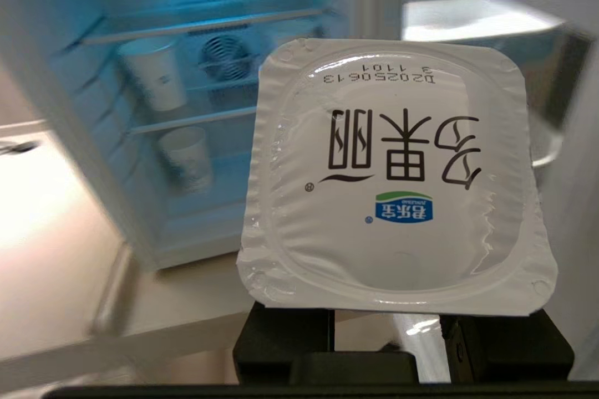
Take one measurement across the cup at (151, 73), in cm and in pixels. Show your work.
True span ≈ 10.0 cm
Endpoints: (145, 38), (158, 110)
Span in the image = √((158 - 145)² + (110 - 38)²) = 73 px
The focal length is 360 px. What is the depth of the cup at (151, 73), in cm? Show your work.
Distance from the camera = focal length × true span / span in the image = 360 × 10.0 / 73 = 49.3 cm
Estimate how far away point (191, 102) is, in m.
0.566
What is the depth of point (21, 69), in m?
0.345
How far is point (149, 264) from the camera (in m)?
0.538
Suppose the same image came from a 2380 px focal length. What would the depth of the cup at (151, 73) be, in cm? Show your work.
Distance from the camera = focal length × true span / span in the image = 2380 × 10.0 / 73 = 326.0 cm
